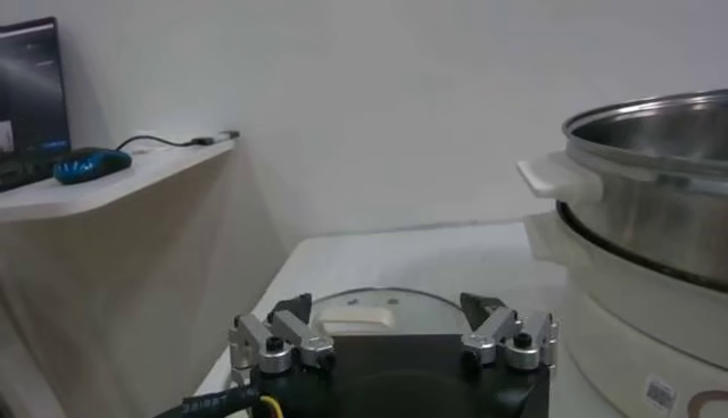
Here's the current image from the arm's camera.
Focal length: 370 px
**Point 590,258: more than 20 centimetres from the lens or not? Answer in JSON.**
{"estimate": true}

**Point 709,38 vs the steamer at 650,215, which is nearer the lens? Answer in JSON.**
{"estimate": "steamer at 650,215"}

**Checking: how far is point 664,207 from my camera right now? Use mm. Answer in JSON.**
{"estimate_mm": 220}

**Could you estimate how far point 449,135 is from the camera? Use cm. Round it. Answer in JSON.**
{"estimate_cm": 64}

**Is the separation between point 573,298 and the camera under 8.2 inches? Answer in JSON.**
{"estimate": false}

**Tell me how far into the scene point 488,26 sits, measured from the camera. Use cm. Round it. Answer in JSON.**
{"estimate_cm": 57}

